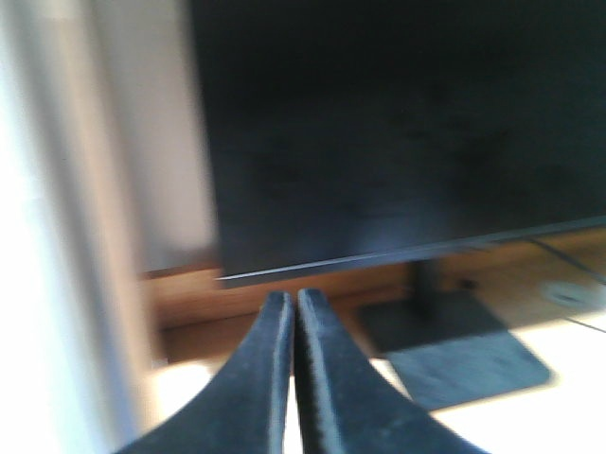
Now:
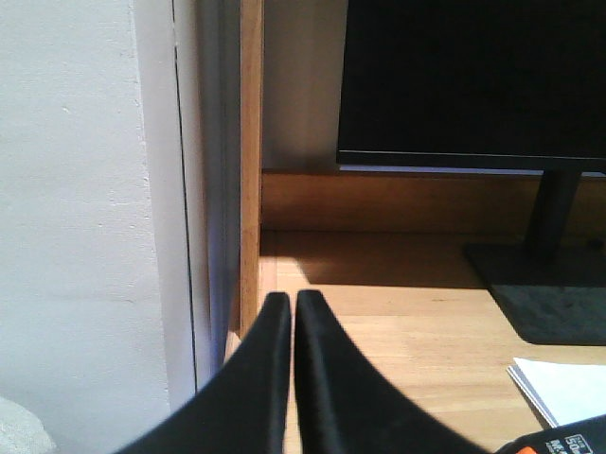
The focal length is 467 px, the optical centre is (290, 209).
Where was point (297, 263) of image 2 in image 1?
[199, 369]
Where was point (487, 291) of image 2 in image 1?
[382, 362]
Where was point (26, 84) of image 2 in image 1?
out of view
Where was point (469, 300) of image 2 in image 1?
hidden
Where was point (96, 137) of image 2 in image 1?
out of view
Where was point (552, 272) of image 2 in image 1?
[435, 328]
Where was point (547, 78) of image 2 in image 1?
[394, 183]
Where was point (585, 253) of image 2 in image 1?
[461, 298]
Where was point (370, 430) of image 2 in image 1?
on the gripper
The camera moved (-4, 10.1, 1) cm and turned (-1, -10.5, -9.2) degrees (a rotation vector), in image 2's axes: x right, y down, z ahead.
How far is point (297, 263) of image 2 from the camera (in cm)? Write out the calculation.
In image 1: (199, 369)
Lens distortion: small
With the camera's turn undone = (199, 369) rotated by (1, 10.5, 9.2) degrees = (263, 347)
Shift in y = 347 - 263 = 84 px
Pixels from centre = 347 - 209 = 138 px
Depth = (focal length * move down - pixels from centre * move ahead) / shift = (467 * 10.1 - 138 * 1) / 84 = (4716.7 - 138) / 84 = 4578.7 / 84 = 54.5 cm
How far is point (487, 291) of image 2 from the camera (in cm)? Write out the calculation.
In image 1: (382, 362)
Lens distortion: small
With the camera's turn undone = (382, 362) rotated by (1, 10.5, 9.2) degrees = (447, 381)
Shift in y = 381 - 291 = 90 px
Pixels from centre = 381 - 209 = 172 px
Depth = (focal length * move down - pixels from centre * move ahead) / shift = (467 * 10.1 - 172 * 1) / 90 = (4716.7 - 172) / 90 = 4544.7 / 90 = 50.5 cm
